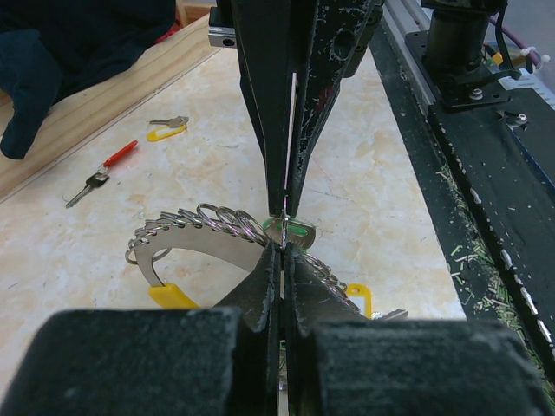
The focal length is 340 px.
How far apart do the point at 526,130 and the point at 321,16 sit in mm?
315

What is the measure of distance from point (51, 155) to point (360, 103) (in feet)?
1.221

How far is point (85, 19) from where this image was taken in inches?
16.45

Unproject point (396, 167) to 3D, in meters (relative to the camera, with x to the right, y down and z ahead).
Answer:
(0.111, -0.039, 0.327)

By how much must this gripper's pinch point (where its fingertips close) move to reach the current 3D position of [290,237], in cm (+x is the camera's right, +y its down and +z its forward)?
(0.3, -0.6, 0.7)

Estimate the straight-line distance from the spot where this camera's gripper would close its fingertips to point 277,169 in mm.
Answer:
36

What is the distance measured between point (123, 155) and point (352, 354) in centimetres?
41.1

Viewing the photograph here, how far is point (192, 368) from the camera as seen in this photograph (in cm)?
3.1

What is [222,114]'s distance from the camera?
0.430 m

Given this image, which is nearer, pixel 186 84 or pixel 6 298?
pixel 6 298

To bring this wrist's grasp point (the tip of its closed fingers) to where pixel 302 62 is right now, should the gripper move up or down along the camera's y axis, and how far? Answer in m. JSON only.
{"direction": "up", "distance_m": 0.072}

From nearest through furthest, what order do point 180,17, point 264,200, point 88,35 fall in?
1. point 264,200
2. point 88,35
3. point 180,17

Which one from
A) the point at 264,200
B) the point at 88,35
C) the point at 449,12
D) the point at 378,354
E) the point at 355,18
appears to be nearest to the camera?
the point at 378,354

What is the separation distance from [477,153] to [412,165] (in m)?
0.060

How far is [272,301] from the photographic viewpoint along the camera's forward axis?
86mm

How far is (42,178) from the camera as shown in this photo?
387 millimetres

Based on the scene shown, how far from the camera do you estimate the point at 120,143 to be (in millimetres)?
416

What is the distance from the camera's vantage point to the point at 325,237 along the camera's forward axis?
283 mm

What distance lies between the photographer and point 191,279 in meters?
0.272

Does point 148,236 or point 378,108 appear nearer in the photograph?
point 148,236

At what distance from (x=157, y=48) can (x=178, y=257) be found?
0.332 metres

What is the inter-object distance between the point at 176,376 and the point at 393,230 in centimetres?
26.9

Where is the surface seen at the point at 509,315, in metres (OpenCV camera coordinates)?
(0.161, 0.076, 0.237)

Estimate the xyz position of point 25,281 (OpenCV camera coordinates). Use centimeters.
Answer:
(-22.3, 6.3, 29.1)

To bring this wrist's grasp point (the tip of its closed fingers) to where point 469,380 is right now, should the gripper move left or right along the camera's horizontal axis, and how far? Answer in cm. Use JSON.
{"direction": "right", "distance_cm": 1.6}

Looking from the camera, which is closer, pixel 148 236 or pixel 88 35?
pixel 148 236

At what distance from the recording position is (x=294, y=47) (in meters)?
0.120
